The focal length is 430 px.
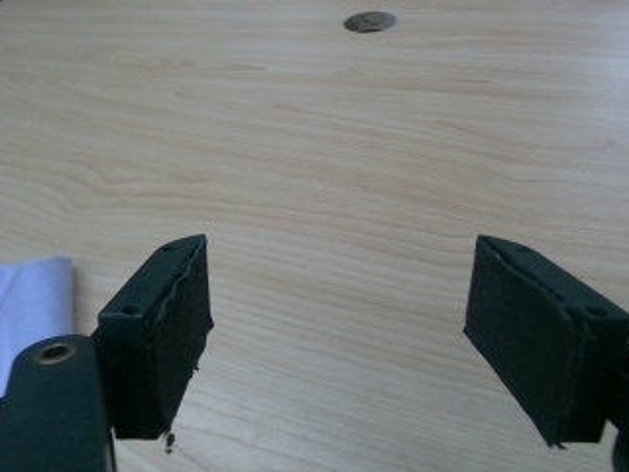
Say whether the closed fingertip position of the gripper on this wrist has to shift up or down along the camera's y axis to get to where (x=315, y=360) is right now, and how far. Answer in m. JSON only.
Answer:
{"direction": "down", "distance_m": 0.043}

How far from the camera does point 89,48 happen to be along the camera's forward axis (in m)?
0.434

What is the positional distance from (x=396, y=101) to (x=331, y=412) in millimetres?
216

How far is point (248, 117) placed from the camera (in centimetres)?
30.3

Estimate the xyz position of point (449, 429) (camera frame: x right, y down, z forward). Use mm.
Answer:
(46, 66, 147)

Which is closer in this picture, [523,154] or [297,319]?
[297,319]

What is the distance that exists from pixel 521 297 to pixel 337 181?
17.0 centimetres

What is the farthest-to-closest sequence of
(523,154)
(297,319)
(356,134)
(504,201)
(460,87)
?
(460,87)
(356,134)
(523,154)
(504,201)
(297,319)

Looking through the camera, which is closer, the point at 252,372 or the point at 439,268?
the point at 252,372

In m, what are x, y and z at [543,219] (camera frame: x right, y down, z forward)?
(0.110, -0.008, 0.208)

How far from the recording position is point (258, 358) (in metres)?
0.173

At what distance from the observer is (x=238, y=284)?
200mm

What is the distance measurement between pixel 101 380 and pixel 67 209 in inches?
9.04

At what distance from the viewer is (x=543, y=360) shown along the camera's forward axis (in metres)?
0.075

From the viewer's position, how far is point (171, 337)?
7.3 centimetres

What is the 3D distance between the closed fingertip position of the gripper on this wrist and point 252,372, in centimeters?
8.0

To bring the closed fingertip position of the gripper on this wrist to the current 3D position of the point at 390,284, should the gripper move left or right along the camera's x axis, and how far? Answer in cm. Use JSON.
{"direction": "right", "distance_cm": 2.8}

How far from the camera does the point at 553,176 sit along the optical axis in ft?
0.749

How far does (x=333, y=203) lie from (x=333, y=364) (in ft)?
0.306

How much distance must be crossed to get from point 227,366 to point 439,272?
0.330 ft

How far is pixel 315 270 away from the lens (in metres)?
0.201

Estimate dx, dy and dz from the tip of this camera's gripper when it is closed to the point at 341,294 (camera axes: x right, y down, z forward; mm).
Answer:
(6, 19, 77)

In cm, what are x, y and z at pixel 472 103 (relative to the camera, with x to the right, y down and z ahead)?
(10.4, -8.7, 28.4)

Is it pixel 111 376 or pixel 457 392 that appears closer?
pixel 111 376

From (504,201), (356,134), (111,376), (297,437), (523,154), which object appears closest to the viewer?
(111,376)

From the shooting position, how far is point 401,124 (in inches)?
10.86

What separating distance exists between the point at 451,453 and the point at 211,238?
0.146 meters
